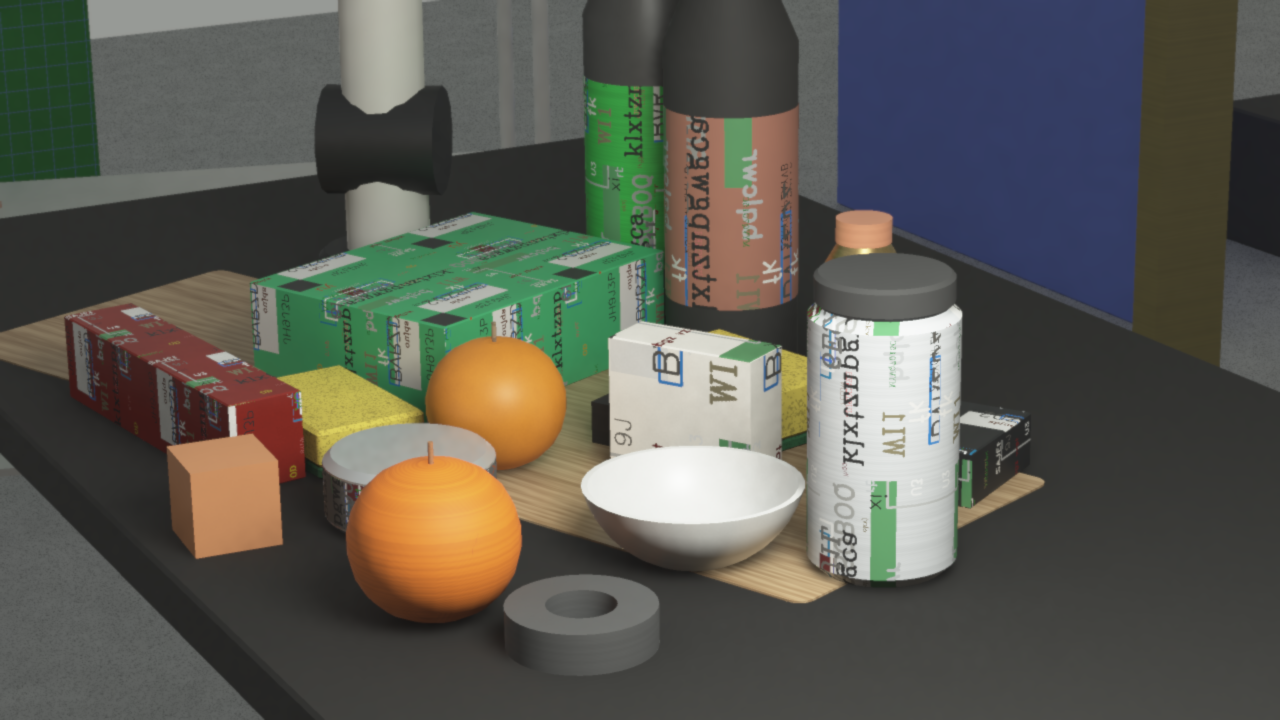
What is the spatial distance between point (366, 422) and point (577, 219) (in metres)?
0.504

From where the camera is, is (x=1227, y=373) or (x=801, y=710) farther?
(x=1227, y=373)

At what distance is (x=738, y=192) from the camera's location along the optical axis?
157.9 cm

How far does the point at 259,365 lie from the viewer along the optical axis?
1.609m

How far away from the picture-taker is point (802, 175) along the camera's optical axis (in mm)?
4833

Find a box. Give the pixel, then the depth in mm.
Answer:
(693, 391), 1419 mm

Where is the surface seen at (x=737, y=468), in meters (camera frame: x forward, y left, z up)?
(1.389, -0.047, -0.053)

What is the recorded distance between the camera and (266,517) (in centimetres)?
137.1

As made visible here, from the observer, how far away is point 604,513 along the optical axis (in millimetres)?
1318

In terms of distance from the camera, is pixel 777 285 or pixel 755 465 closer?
pixel 755 465

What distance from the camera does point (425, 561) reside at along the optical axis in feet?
4.082

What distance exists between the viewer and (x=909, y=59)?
4.390 meters

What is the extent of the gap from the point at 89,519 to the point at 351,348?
185 mm

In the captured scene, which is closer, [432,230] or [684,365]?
[684,365]

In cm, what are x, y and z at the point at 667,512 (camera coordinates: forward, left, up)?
(138.5, -1.3, -7.4)

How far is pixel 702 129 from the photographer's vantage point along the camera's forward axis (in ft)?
5.156

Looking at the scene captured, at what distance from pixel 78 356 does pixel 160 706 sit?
1319 millimetres

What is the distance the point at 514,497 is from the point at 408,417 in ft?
0.274
